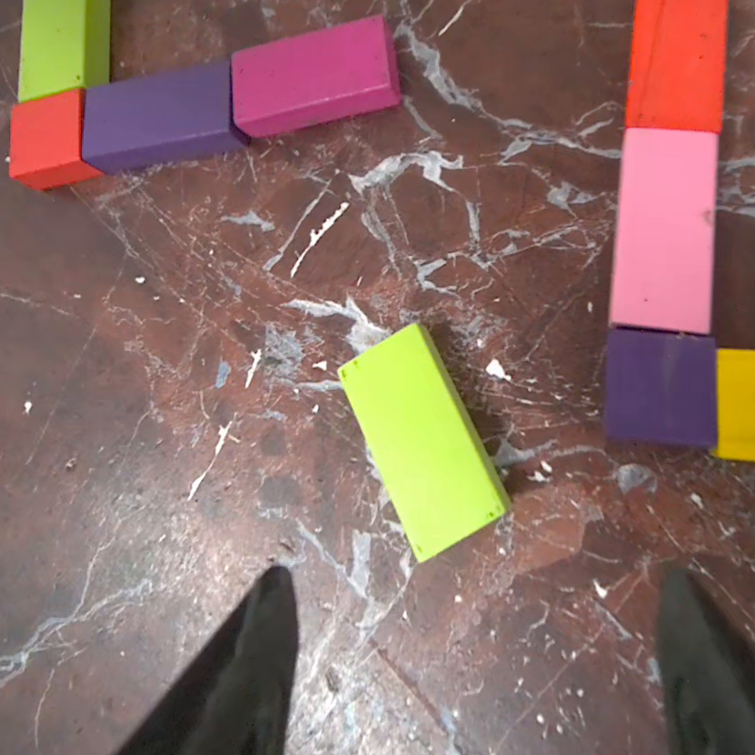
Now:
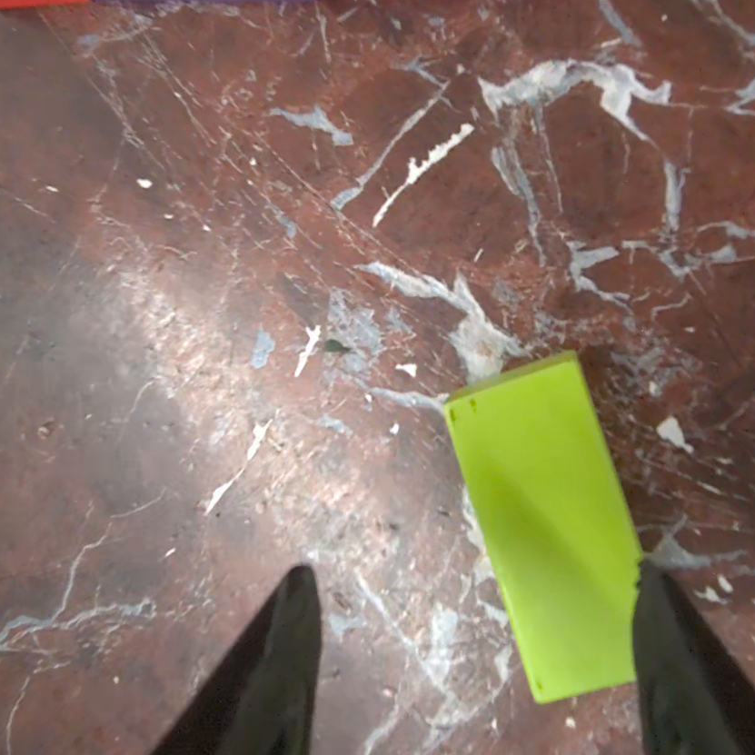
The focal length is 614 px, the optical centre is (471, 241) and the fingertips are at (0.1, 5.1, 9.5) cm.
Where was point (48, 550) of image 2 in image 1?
[71, 559]
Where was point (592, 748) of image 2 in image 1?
[476, 615]
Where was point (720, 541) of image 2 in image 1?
[538, 437]
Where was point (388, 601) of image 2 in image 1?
[321, 537]
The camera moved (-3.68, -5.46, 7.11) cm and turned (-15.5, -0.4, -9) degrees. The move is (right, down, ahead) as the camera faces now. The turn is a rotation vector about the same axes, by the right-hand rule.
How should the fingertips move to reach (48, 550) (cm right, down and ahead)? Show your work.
In image 1: (71, 559)
Lens distortion: small
Without the rotation = (71, 559) rotated by (15.5, 0.4, 9) degrees = (80, 312)
Disparity in y = 312 - 550 = -238 px
Pixels from centre = 312 - 241 = 71 px
Depth = (focal length · move down - pixels from centre · move ahead) / disparity = (614 · (-5.46) - 71 · 7.11) / (-238) = (-3352.44 - 504.81) / (-238) = -3857.25 / (-238) = 16.2 cm
Right of the camera ≈ -11.2 cm
Down from the camera ≈ 7.6 cm
From the fingertips = (right, down, depth) - fingertips = (-11.2, 7.6, 16.2) - (0.1, 5.1, 9.5) = (-11.3, 2.5, 6.7) cm
Would the fingertips close on that exact spot? no
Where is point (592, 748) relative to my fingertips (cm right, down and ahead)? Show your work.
In image 1: (476, 615)
Lens distortion: small
Without the rotation = (476, 615) rotated by (15.5, 0.4, 9) degrees = (440, 413)
Disparity in y = 413 - 748 = -335 px
Pixels from centre = 413 - 241 = 172 px
Depth = (focal length · move down - pixels from centre · move ahead) / disparity = (614 · (-5.46) - 172 · 7.11) / (-335) = (-3352.44 - 1222.92) / (-335) = -4575.36 / (-335) = 13.7 cm
Right of the camera ≈ 2.7 cm
Down from the camera ≈ 10.6 cm
From the fingertips = (right, down, depth) - fingertips = (2.7, 10.6, 13.7) - (0.1, 5.1, 9.5) = (2.6, 5.5, 4.2) cm
Would the fingertips close on that exact spot? no
